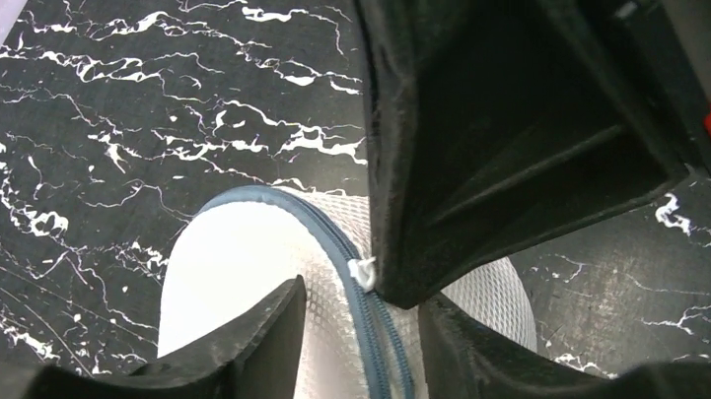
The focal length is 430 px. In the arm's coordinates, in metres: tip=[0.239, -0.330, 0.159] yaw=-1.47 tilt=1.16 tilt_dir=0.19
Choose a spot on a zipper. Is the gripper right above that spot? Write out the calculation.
Zipper: pixel (356, 270)
Going straight down, the gripper lands at: (359, 294)
Offset right in the picture ≈ 0.004 m
Offset up in the picture ≈ 0.003 m
Picture right, in the arm's axes = (cos(yaw), sin(yaw)) = (cos(-1.47), sin(-1.47)) = (0.101, -0.995)
Picture up, in the arm's axes = (-sin(yaw), cos(yaw)) = (0.995, 0.101)
Move = offset right · picture right + offset up · picture up = 0.004 · (0.101, -0.995) + 0.003 · (0.995, 0.101) = (0.003, -0.004) m
Goal = tip + move = (0.239, -0.330) + (0.003, -0.004) = (0.242, -0.334) m
Length of the move = √(0.003² + (-0.004)²) = 0.005 m
Lined up (within 0.02 m)? 0.005 < 0.02, so yes
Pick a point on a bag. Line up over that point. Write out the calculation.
Bag: pixel (269, 233)
Going straight down, the gripper lands at: (359, 294)
Offset right in the picture ≈ -0.035 m
Offset up in the picture ≈ 0.023 m
Picture right, in the arm's axes = (cos(yaw), sin(yaw)) = (cos(-1.47), sin(-1.47)) = (0.101, -0.995)
Picture up, in the arm's axes = (-sin(yaw), cos(yaw)) = (0.995, 0.101)
Move = offset right · picture right + offset up · picture up = -0.035 · (0.101, -0.995) + 0.023 · (0.995, 0.101) = (0.019, 0.037) m
Goal = tip + move = (0.239, -0.330) + (0.019, 0.037) = (0.258, -0.293) m
Length of the move = √(0.019² + 0.037²) = 0.042 m
Already lined up (within 0.02 m)? 0.042 ≥ 0.02, so no
